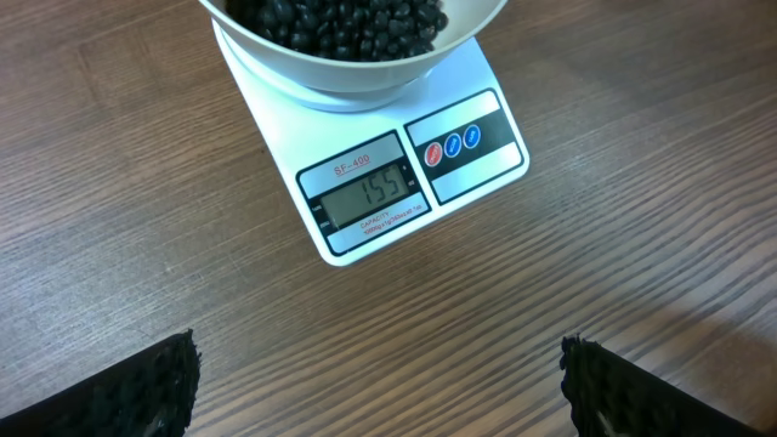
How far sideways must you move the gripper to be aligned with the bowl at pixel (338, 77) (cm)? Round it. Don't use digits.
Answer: two centimetres left
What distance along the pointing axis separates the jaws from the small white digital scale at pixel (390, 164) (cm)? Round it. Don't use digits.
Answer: sixteen centimetres
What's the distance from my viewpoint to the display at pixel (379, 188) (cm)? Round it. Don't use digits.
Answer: twenty-four centimetres
